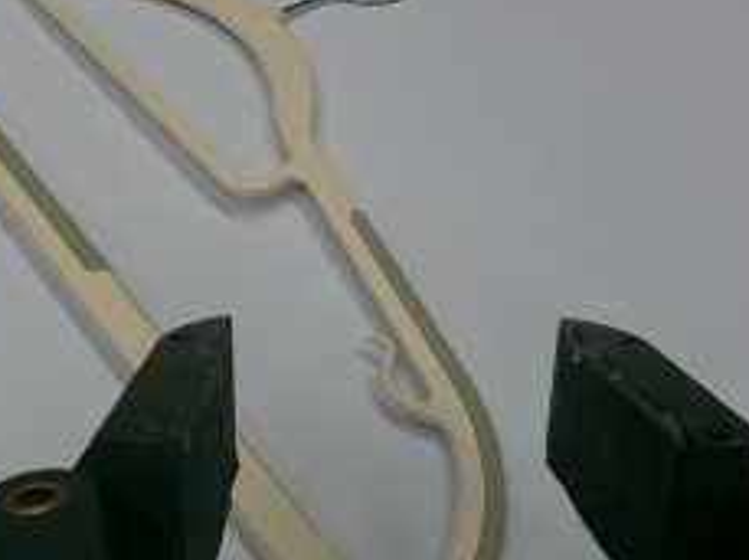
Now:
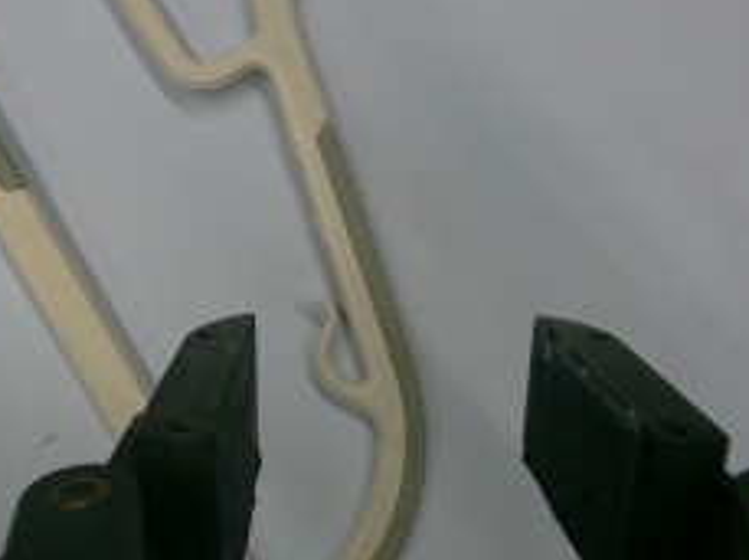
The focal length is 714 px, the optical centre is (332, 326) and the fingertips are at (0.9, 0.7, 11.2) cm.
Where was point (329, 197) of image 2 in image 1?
[368, 259]
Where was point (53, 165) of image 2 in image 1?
[127, 263]
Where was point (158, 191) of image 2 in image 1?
[220, 271]
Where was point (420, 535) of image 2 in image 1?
[513, 538]
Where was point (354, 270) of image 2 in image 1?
[401, 310]
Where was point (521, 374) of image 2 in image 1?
[546, 376]
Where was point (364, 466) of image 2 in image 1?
[445, 476]
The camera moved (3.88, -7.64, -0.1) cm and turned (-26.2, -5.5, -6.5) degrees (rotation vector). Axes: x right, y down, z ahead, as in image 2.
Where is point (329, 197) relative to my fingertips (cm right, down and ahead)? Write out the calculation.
In image 1: (368, 259)
Lens distortion: small
With the camera's turn undone = (368, 259) rotated by (26.2, 5.5, 6.5) degrees = (480, -105)
Parallax in y = -105 − 197 = -302 px
Pixels from centre = -105 − 326 = -431 px
Depth = (focal length × move down − pixels from centre × move ahead) / parallax = (714 × (-7.64) − (-431) × (-0.1)) / (-302) = (-5454.96 − 43.1) / (-302) = -5498.06 / (-302) = 18.2 cm
Right of the camera = (x − centre x) × depth / focal length = (329 − 332) × 18.2 / 714 = -0.1 cm
Down from the camera = (y − centre y) × depth / focal length = (197 − 326) × 18.2 / 714 = -3.3 cm
From the fingertips = (right, down, depth) − fingertips = (-0.1, -3.3, 18.2) − (0.9, 0.7, 11.2) = (-1.0, -4.0, 7.0) cm
Between the fingers? no
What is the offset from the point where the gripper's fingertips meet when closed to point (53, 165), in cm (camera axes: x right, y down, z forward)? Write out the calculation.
In image 1: (127, 263)
Lens distortion: small
With the camera's turn undone = (127, 263) rotated by (26.2, 5.5, 6.5) degrees = (202, -124)
Parallax in y = -124 − 165 = -289 px
Pixels from centre = -124 − 326 = -450 px
Depth = (focal length × move down − pixels from centre × move ahead) / parallax = (714 × (-7.64) − (-450) × (-0.1)) / (-289) = (-5454.96 − 45) / (-289) = -5499.96 / (-289) = 19.0 cm
Right of the camera = (x − centre x) × depth / focal length = (53 − 332) × 19.0 / 714 = -7.4 cm
Down from the camera = (y − centre y) × depth / focal length = (165 − 326) × 19.0 / 714 = -4.3 cm
From the fingertips = (right, down, depth) − fingertips = (-7.4, -4.3, 19.0) − (0.9, 0.7, 11.2) = (-8.3, -5.0, 7.8) cm
Between the fingers? no
